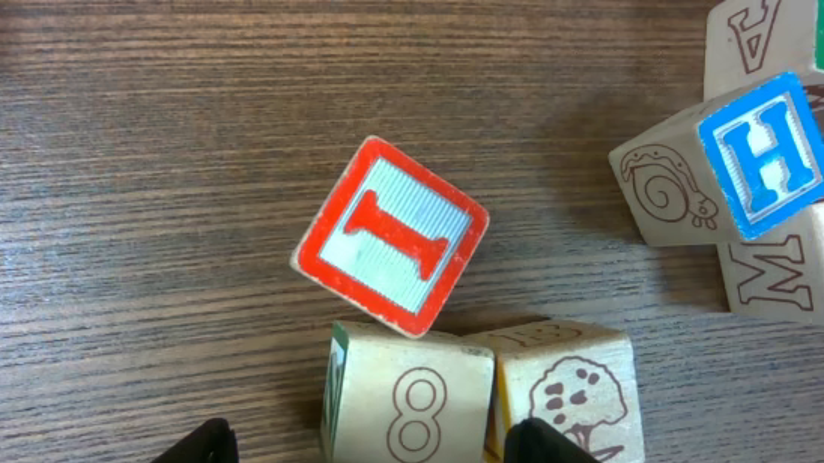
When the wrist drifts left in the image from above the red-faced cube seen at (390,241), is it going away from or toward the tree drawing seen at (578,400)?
away from
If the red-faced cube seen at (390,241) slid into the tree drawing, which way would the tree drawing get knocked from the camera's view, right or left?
right
